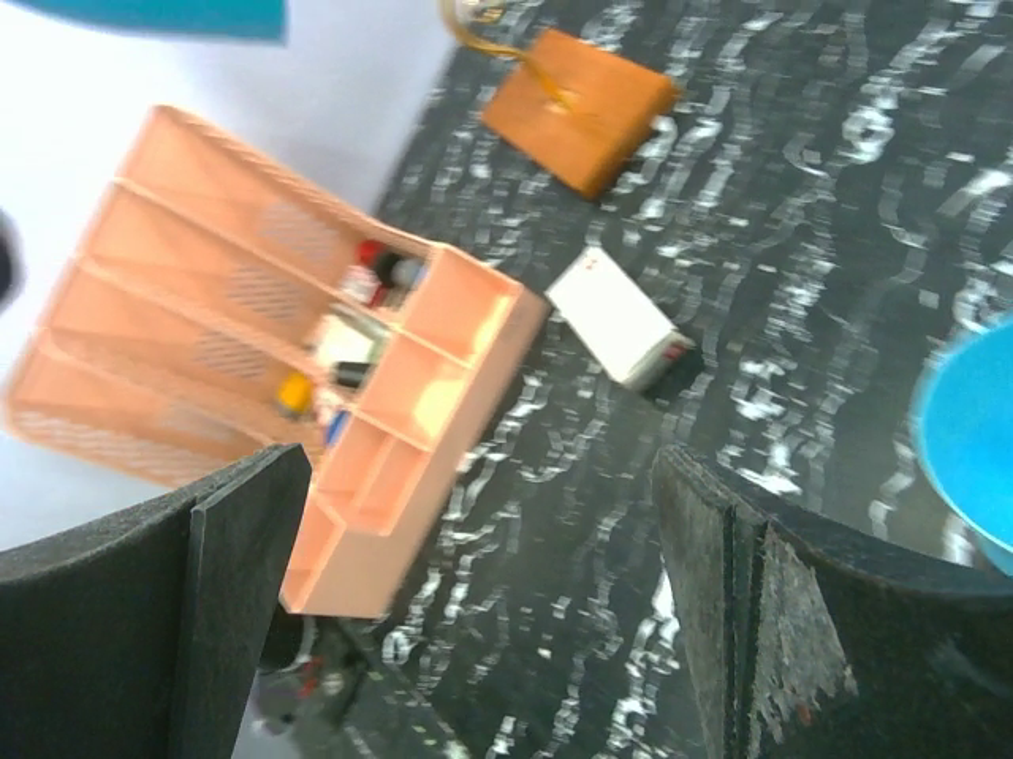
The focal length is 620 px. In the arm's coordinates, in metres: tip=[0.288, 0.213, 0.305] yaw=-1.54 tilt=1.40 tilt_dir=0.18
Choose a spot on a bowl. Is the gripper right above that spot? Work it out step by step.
Bowl: at (961, 415)
Going straight down, the gripper lands at: (806, 590)
Gap right in the image: about 0.096 m
Gap up in the image: about 0.032 m
Image right, in the arm's axes = (cos(yaw), sin(yaw)) = (cos(-1.54), sin(-1.54)) = (0.031, -1.000)
Image up, in the arm's axes = (-sin(yaw), cos(yaw)) = (1.000, 0.031)
Move = gap right * image right + gap up * image up = 0.096 * (0.031, -1.000) + 0.032 * (1.000, 0.031) = (0.035, -0.095) m
New position = tip + move = (0.288, 0.213) + (0.035, -0.095) = (0.323, 0.118) m
Distance to move = sqrt(0.035^2 + (-0.095)^2) = 0.101 m
Lined up (within 0.02 m)? 0.101 >= 0.02, so no
